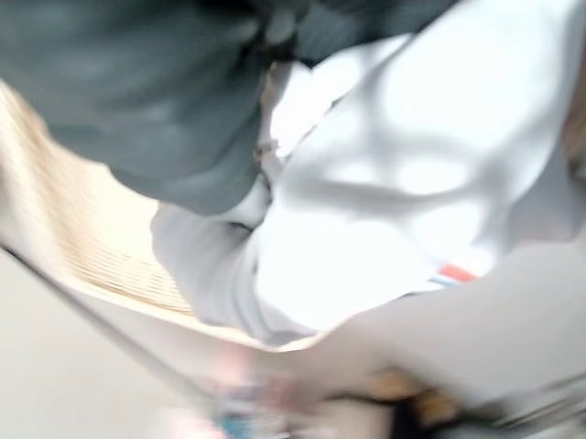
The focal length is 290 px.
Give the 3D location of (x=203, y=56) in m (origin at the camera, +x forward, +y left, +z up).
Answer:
(0.076, 0.020, 0.046)

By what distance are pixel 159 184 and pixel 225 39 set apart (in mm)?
46

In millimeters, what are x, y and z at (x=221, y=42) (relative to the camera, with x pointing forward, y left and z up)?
(74, 15, 49)

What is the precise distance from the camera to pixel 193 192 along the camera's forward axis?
10.3cm

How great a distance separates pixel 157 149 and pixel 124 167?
0.014 m

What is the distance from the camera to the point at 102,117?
0.290ft

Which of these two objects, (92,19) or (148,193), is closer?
(92,19)

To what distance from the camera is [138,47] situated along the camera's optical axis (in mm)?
52

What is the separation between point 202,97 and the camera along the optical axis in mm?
93

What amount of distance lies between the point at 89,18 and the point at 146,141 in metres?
0.029

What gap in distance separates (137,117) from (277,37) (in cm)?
5.8

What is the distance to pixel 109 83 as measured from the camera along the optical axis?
0.227 feet

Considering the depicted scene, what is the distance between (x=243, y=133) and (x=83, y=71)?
0.209 feet

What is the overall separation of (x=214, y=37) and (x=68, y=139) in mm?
46

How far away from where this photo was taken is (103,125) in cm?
9.0

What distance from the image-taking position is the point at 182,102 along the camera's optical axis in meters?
0.089

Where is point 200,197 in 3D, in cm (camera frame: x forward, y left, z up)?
(11.0, 3.0, 1.4)

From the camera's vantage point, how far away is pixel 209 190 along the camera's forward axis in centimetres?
11.3

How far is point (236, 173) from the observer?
0.115 metres

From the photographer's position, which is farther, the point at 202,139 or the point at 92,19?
the point at 202,139
